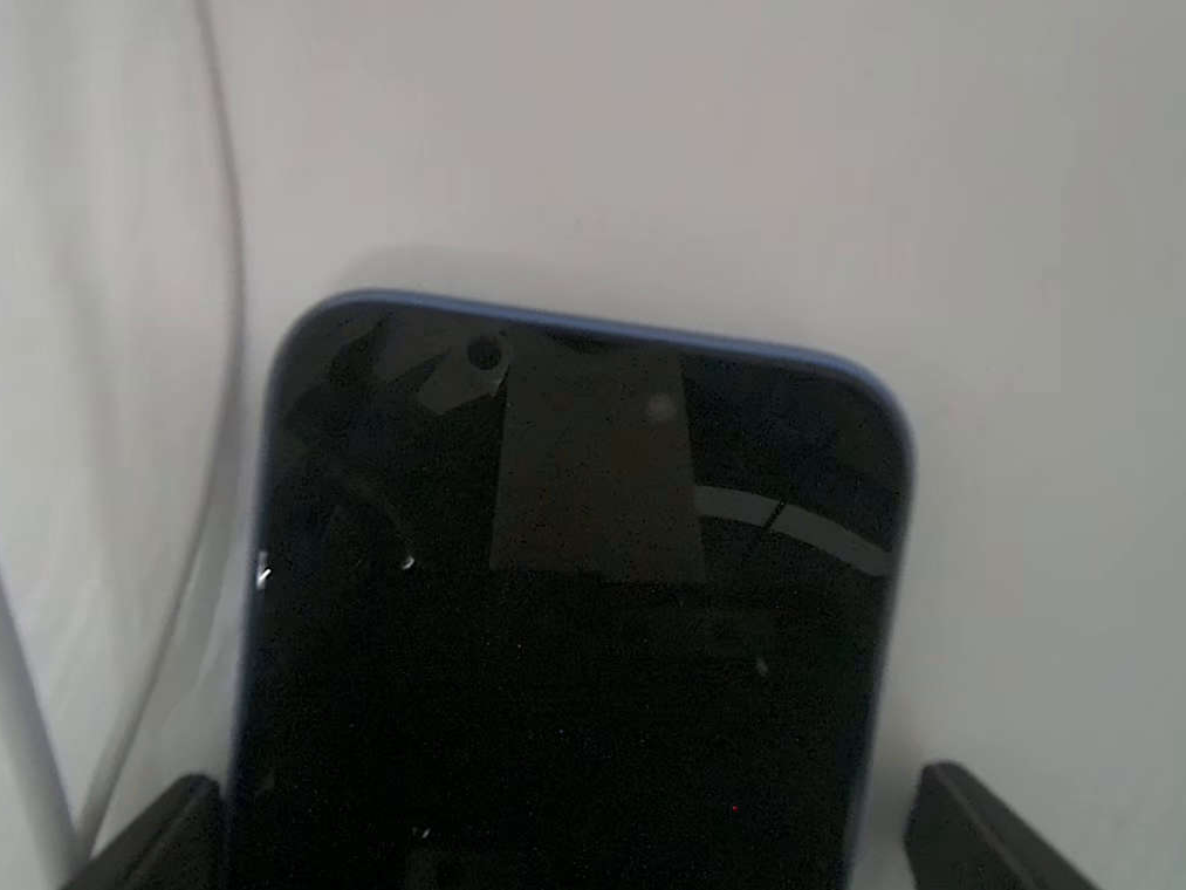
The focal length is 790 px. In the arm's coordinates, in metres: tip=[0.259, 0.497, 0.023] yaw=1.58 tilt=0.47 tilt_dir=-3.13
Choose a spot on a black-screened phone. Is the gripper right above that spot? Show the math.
Black-screened phone: pixel (570, 655)
Spot straight below the gripper: (568, 816)
Error right in the image: about 0.000 m
Error up in the image: about 0.020 m
Image right, in the arm's axes = (cos(yaw), sin(yaw)) = (cos(1.58), sin(1.58)) = (-0.009, 1.000)
Image up, in the arm's axes = (-sin(yaw), cos(yaw)) = (-1.000, -0.009)
Move = error right * image right + error up * image up = 0.000 * (-0.009, 1.000) + 0.020 * (-1.000, -0.009) = (-0.020, 0.000) m
Goal = tip + move = (0.259, 0.497) + (-0.020, 0.000) = (0.239, 0.497) m
Distance to move = sqrt((-0.020)^2 + 0.000^2) = 0.02000 m
Lined up (within 0.02 m)? 0.02000 >= 0.02, so no
